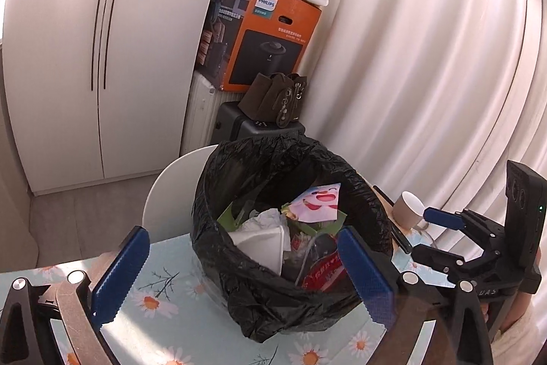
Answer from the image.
[request] In this image, which is closer: the white chair or the black bag?
[reply] the black bag
[request] Judging by the image, how wide do you think the pink cartoon wrapper is? (Unit: centimeters)
[reply] 7.0 cm
[request] Estimate the camera's range to the pink cartoon wrapper. (Unit: centimeters)
[reply] 29.4 cm
[request] camera to the beige cup distance pls
(Unit: centimeters)
[reply] 49.4 cm
